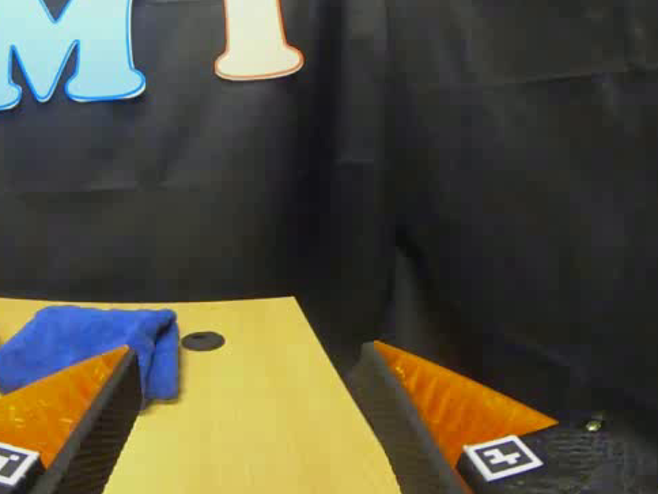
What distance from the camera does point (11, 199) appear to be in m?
0.568

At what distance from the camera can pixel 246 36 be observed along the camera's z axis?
1.927ft

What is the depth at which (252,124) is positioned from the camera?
2.097 feet

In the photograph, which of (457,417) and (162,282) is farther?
(162,282)

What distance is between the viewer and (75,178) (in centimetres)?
59.1

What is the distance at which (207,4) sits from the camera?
56.5 centimetres

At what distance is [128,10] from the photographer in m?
0.539

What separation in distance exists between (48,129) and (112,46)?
18.0 cm

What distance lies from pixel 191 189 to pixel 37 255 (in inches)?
11.18

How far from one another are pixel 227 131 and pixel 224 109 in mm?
38

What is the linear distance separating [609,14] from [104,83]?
74.6 cm

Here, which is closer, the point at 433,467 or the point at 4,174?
the point at 433,467

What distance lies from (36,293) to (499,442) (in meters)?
0.739

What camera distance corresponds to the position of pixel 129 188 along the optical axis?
0.618 meters

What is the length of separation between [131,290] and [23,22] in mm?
538

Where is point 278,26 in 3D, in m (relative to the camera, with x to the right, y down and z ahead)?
(-0.068, -0.379, 0.593)

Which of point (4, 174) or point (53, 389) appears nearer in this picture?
point (53, 389)

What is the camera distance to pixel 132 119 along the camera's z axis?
590 millimetres

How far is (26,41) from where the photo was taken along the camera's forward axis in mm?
507

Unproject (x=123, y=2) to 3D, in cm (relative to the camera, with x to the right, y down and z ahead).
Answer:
(-31.0, -42.8, 53.4)

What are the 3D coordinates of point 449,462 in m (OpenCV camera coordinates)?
(0.026, 0.051, 0.079)
